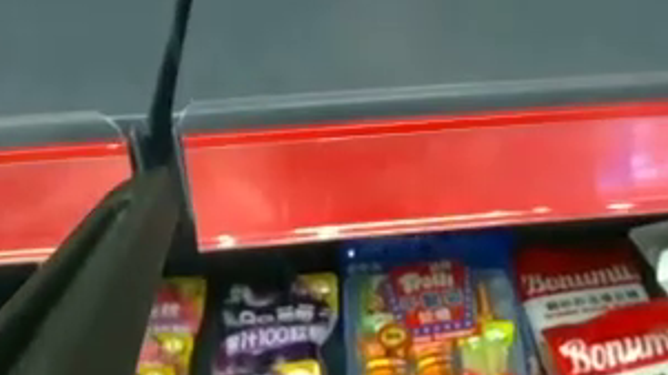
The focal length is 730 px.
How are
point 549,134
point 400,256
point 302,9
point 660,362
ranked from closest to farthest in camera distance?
point 549,134, point 302,9, point 660,362, point 400,256

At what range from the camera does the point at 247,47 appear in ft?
0.895

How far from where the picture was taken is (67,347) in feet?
0.293

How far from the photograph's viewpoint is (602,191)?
0.804 ft

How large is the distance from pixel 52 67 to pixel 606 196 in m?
0.201

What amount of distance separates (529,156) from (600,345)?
0.388m

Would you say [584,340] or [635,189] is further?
[584,340]

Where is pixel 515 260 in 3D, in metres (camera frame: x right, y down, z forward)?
(0.175, 0.071, 0.686)

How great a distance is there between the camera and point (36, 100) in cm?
25.7

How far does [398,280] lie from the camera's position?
638 mm

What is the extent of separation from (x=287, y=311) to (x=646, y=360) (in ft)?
1.000

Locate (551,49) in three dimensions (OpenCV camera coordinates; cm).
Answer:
(7.8, -4.9, 25.8)

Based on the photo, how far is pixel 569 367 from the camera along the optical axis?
0.568m

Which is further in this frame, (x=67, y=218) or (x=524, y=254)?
(x=524, y=254)

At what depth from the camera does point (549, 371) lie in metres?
0.586

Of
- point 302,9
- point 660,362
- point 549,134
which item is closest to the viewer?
point 549,134

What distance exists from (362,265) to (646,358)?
0.252 metres

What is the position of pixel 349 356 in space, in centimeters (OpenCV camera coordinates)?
(1.4, 13.8, 59.2)

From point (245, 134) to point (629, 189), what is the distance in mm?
132

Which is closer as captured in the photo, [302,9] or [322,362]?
[302,9]

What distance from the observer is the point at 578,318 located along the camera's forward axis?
24.21 inches

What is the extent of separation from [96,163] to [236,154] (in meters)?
0.046

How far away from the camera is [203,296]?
0.667 m
